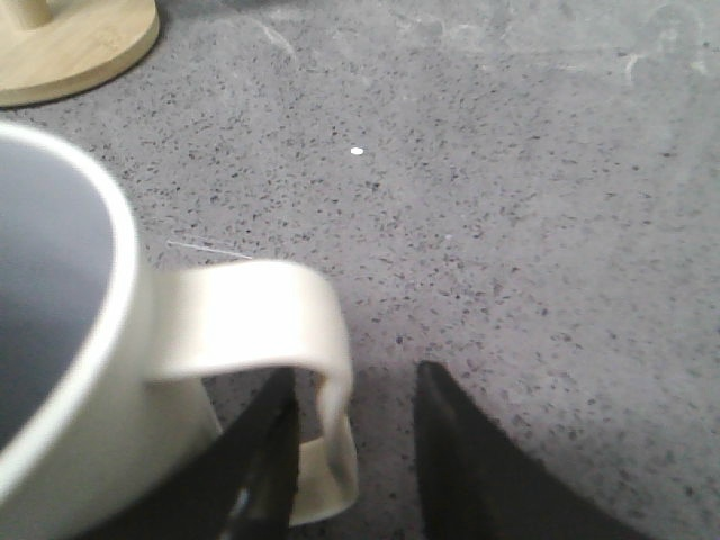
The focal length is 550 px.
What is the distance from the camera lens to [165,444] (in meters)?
0.07

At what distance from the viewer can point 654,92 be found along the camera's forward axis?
0.842 ft

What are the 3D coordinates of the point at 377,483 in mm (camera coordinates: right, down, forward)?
(5, 58, 143)

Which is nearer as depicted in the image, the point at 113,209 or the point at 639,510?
the point at 113,209

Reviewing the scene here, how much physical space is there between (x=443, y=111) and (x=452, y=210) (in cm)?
6.4

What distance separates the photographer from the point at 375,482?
143mm

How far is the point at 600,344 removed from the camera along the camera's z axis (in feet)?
0.55

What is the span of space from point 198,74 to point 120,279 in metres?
0.23

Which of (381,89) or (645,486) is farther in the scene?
(381,89)

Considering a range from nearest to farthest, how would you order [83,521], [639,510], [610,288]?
1. [83,521]
2. [639,510]
3. [610,288]

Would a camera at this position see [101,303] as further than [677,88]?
No

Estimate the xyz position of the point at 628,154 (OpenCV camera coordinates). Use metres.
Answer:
(0.111, -0.042, 0.228)

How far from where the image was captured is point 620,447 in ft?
0.49

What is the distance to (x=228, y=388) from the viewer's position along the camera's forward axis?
16.2 cm

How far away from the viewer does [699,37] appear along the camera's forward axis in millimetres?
289

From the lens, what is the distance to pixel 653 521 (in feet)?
0.45

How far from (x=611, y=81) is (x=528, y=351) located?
162 millimetres

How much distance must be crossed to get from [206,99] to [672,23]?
0.25m

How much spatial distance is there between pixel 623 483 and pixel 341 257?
107mm

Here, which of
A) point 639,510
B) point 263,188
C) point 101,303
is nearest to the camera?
point 101,303

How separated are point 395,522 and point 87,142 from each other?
200 mm

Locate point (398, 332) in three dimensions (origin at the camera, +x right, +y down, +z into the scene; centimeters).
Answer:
(1.3, 2.4, 17.3)

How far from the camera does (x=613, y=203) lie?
209 mm
